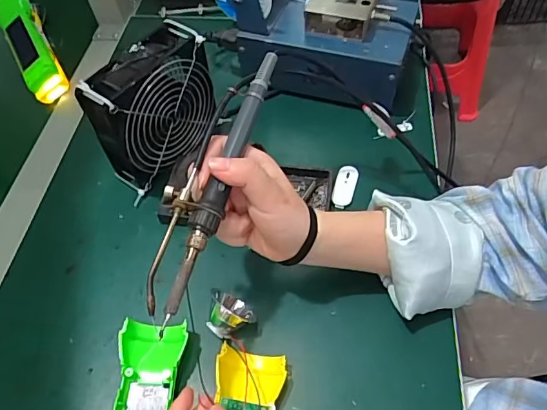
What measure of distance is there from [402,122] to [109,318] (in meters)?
0.355

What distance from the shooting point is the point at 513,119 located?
5.007ft

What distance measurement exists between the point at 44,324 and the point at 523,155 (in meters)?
1.472

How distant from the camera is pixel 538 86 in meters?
1.617

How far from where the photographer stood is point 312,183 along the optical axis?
457mm

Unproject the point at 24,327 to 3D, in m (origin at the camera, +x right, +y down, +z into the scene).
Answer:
(-0.208, 0.103, 0.388)

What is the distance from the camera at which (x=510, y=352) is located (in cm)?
104.8

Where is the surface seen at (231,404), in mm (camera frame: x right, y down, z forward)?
(-29, 139, 323)

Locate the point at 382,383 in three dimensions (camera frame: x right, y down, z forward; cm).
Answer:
(8.4, 13.7, 35.8)

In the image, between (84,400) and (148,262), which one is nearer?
(84,400)

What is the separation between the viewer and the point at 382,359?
0.368 m

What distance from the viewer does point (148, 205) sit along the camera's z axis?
0.461 metres

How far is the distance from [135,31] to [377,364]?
0.524 meters

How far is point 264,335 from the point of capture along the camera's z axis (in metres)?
0.381

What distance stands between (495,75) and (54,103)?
1536 millimetres

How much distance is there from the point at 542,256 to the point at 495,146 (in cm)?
124.8

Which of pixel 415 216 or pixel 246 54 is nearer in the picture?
pixel 415 216

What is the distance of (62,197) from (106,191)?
43 mm

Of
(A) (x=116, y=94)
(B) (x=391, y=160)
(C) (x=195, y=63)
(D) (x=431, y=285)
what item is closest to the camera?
(D) (x=431, y=285)

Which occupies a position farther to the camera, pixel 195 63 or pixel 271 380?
pixel 195 63

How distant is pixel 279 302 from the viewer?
0.397m

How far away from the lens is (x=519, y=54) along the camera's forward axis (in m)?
1.741

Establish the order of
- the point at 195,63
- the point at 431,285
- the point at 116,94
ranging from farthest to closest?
1. the point at 195,63
2. the point at 116,94
3. the point at 431,285
